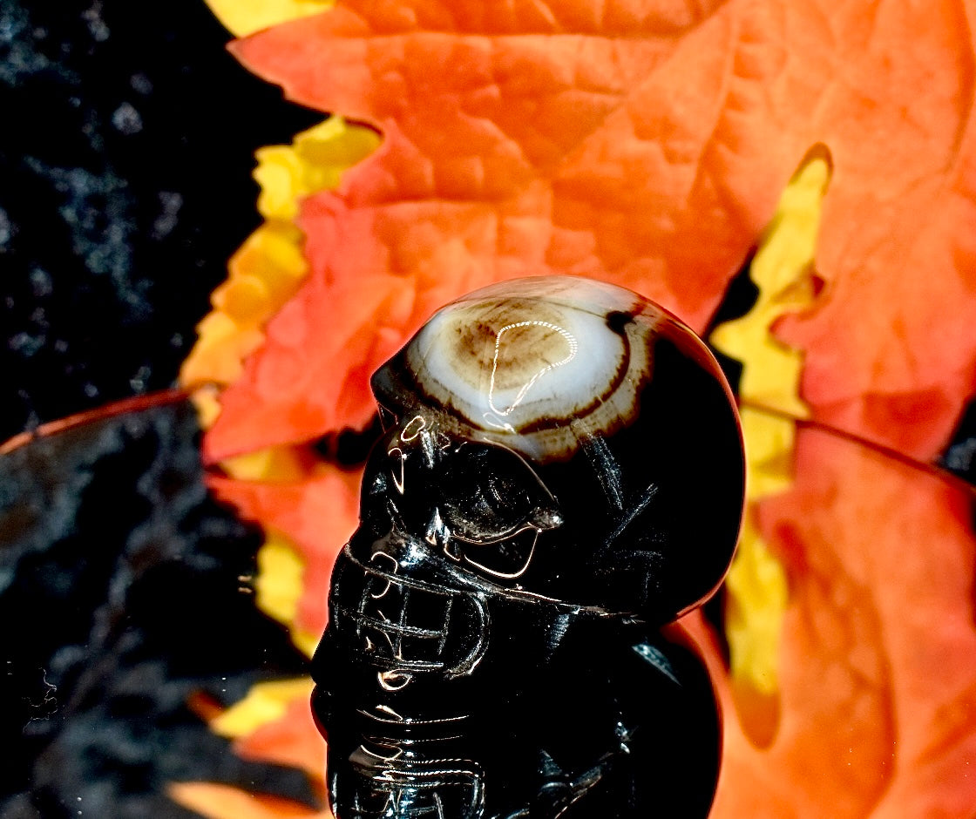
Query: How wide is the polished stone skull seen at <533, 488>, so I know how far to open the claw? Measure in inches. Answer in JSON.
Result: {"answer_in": 1.4}
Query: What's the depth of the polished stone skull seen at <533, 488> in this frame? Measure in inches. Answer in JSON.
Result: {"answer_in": 4.9}
